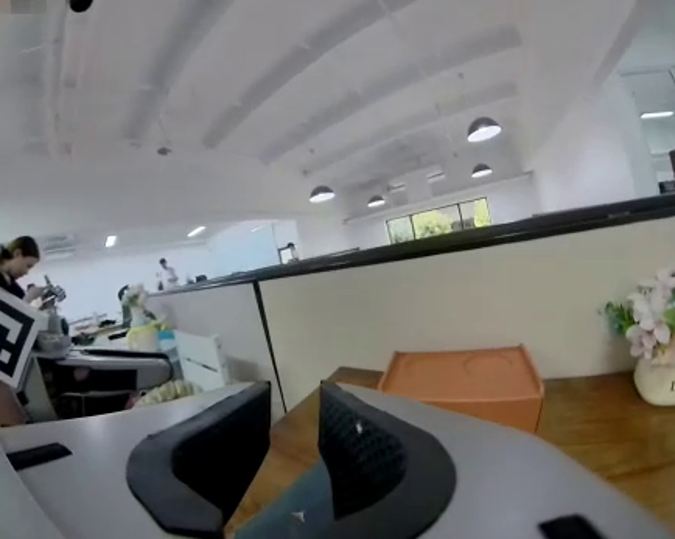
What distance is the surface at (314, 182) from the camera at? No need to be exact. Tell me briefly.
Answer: Seen from the camera, the surface at (314, 182) lies at a depth of 5.5 metres.
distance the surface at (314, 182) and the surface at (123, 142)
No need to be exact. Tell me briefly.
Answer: The distance from the surface at (314, 182) to the surface at (123, 142) is 4.1 metres.
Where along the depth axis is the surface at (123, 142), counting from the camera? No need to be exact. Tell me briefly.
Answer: Measured from the camera, the surface at (123, 142) is 2.4 metres away.
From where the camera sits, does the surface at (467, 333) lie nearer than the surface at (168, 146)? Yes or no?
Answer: yes
